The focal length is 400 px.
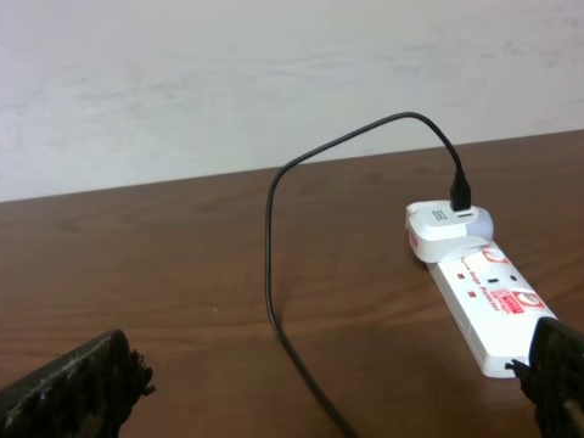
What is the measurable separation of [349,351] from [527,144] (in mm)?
467

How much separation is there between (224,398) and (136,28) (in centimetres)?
46.8

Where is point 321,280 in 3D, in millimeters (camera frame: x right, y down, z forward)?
(29, 58, 374)

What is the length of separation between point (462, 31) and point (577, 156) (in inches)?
9.23

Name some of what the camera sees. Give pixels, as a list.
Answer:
- black charger cable (268,259)

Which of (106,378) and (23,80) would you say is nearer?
(106,378)

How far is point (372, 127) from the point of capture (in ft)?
1.884

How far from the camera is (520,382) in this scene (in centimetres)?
25.0

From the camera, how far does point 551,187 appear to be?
45.4 cm

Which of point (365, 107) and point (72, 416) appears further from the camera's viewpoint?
point (365, 107)

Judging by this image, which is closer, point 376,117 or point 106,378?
point 106,378

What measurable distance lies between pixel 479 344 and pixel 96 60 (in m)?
0.561

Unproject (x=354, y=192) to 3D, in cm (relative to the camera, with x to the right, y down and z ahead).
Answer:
(8.3, -3.4, 51.3)

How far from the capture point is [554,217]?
1.331 ft

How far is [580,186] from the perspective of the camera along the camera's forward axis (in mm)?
447

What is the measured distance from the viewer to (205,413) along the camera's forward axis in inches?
10.80

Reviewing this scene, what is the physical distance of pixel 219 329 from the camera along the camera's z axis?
0.341m

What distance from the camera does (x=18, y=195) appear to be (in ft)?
2.100
